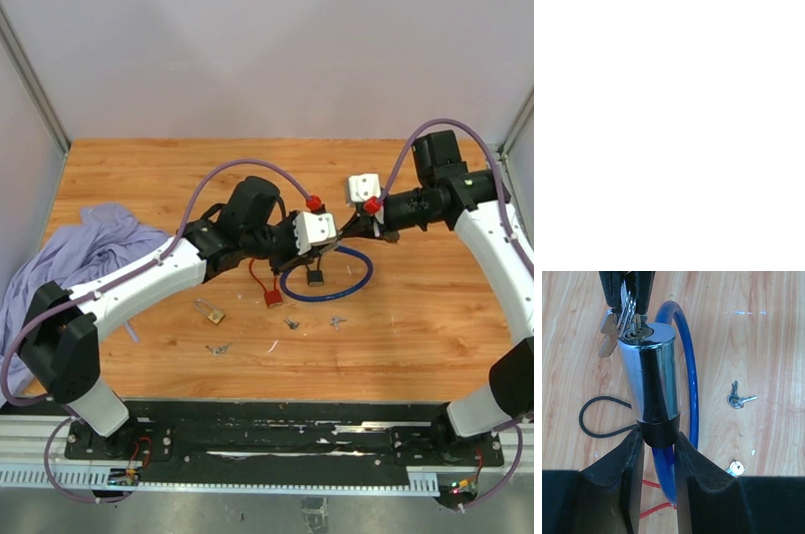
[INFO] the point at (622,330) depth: 0.089 meters
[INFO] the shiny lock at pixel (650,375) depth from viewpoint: 0.093 meters
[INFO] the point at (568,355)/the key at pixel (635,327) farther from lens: The point at (568,355)
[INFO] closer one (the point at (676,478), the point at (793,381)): The point at (676,478)
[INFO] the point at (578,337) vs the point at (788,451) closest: The point at (788,451)
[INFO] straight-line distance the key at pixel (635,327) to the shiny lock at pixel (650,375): 0.019 meters
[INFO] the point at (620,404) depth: 0.346 meters
